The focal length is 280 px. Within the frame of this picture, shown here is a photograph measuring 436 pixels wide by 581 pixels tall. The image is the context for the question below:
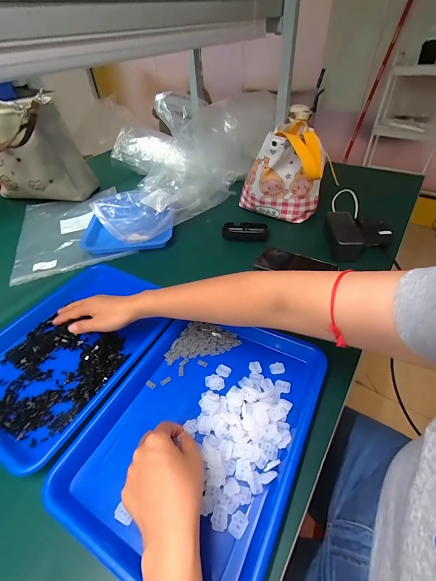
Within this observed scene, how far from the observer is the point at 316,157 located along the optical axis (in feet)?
1.790

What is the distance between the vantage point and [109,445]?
0.364 m

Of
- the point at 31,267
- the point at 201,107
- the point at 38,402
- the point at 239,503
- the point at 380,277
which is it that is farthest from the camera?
the point at 201,107

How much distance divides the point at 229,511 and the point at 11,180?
0.978 m

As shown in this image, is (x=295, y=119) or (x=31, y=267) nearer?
(x=31, y=267)

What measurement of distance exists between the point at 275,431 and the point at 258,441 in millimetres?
24

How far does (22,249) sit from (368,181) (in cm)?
112.9

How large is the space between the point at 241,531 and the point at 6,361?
43.1cm

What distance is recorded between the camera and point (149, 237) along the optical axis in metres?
0.681

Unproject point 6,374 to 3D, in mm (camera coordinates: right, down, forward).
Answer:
(-335, 133, 437)

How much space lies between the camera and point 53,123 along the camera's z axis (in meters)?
0.732

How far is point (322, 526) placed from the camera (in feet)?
1.502

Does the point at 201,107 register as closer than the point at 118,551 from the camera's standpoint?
No

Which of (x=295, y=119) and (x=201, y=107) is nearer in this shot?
(x=295, y=119)

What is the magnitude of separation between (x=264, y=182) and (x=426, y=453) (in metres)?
0.578

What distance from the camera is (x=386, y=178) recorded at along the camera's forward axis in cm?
97.9

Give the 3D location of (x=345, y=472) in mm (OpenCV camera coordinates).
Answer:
(202, 289, 438)

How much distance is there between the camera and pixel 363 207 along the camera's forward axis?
3.940ft

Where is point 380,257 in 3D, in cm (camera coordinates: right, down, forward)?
(35.7, -7.3, 60.6)

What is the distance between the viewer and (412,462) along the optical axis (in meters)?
0.251

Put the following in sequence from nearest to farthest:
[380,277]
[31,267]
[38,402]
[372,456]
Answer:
[380,277] < [38,402] < [372,456] < [31,267]

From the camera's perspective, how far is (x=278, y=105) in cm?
86.0

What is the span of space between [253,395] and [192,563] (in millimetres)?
185
